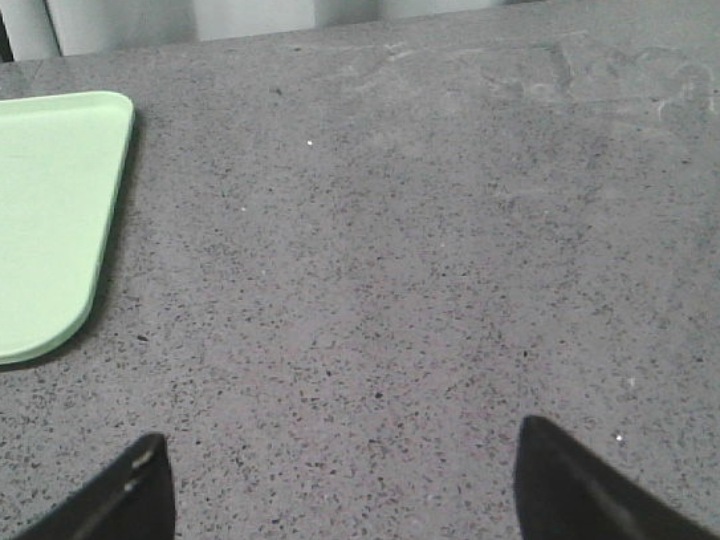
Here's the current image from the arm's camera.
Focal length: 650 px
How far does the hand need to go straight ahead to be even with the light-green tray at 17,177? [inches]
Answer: approximately 13.4 inches
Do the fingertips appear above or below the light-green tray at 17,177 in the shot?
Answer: below
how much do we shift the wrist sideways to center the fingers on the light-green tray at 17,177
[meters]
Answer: left: 0.219 meters
